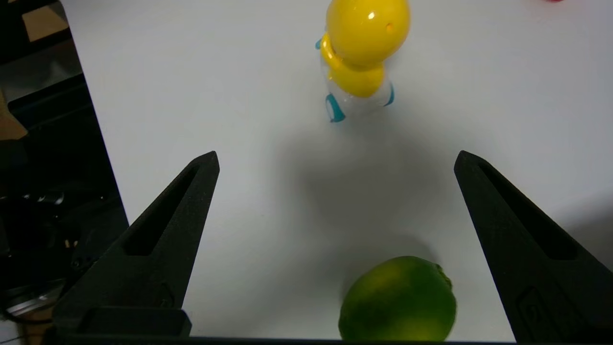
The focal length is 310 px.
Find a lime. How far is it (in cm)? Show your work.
Position in the image: (399, 303)
Opposite edges: (345, 298), (454, 298)
Span in the image = 454 - 345 = 109 px
Physical span ≈ 7.6 cm
Distance from the camera = focal length × physical span / span in the image = 310 × 7.6 / 109 = 21.6 cm
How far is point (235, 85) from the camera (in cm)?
29.8
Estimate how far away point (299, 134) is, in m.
0.291
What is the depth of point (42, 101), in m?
0.392
